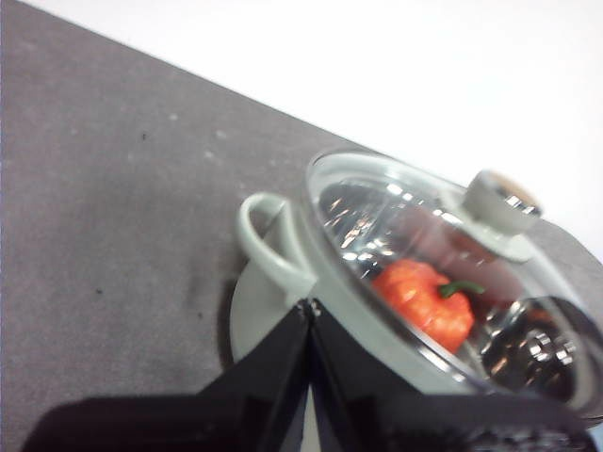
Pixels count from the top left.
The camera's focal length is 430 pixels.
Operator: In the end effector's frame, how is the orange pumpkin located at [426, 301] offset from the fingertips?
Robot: Right by 8.3 centimetres, then down by 8.3 centimetres, then forward by 14.9 centimetres
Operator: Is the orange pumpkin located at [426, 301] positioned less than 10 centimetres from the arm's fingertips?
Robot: No
